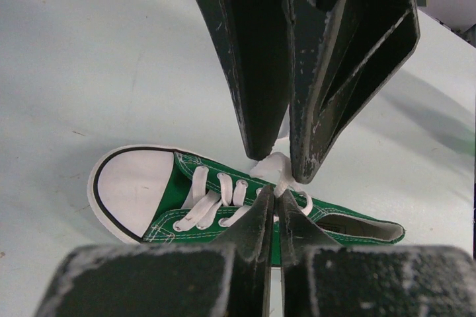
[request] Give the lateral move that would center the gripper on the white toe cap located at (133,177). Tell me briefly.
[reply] Something like 10.9 centimeters left.
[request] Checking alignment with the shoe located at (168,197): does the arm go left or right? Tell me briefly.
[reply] For the shoe located at (168,197), it's left.
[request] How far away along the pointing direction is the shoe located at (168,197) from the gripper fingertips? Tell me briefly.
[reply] 3.5 centimeters.
